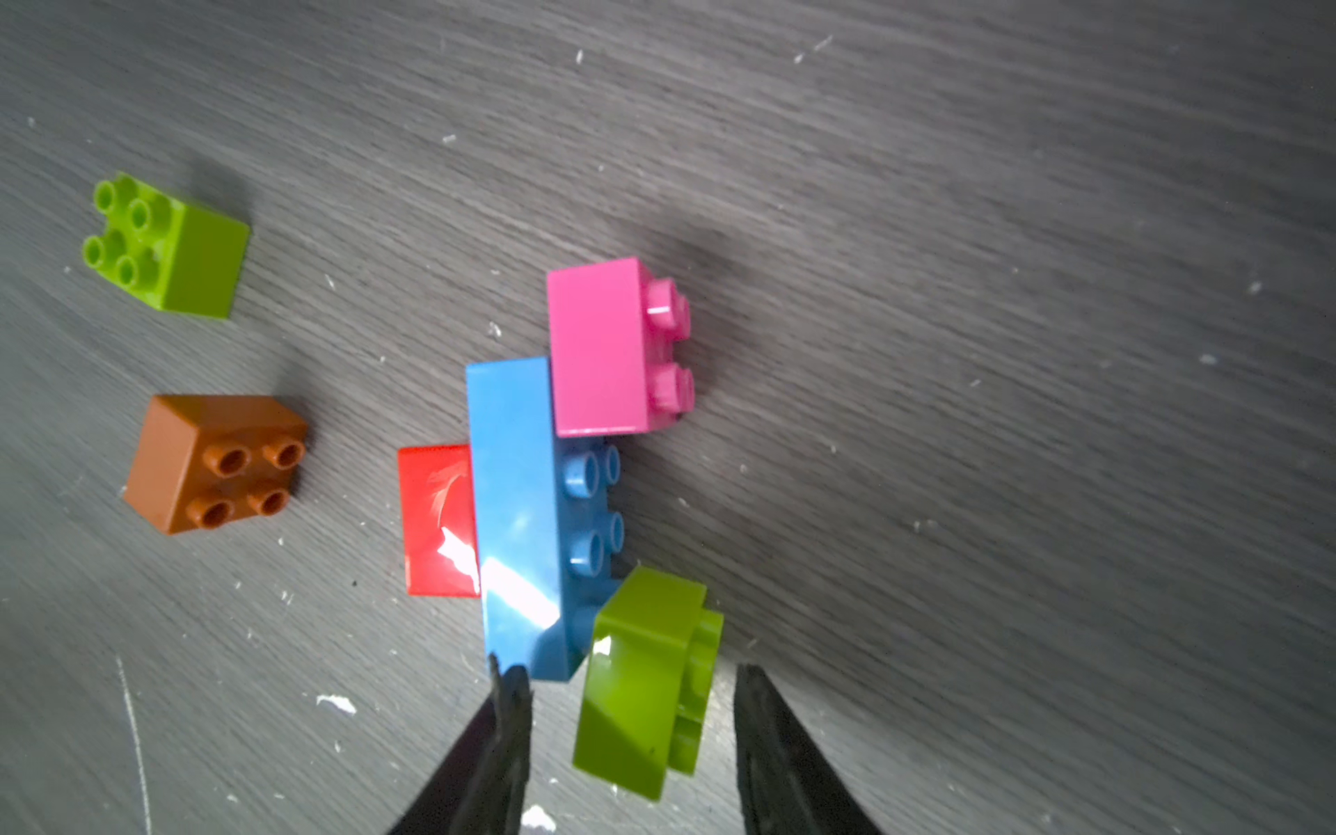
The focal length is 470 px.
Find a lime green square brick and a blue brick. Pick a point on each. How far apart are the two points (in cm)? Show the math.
Lime green square brick: at (169, 250), depth ≈ 13.9 cm
Blue brick: at (550, 531), depth ≈ 9.1 cm
Gap across the image ≈ 14.1 cm
Depth gap = 13.9 − 9.1 = 4.8 cm
Total distance = √(gap across the image² + depth gap²) = √(14.1² + 4.8²) = 14.9 cm
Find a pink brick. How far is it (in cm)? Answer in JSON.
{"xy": [619, 314], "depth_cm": 8.8}
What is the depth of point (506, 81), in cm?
12.9
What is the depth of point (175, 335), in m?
0.172
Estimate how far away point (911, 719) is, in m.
0.105
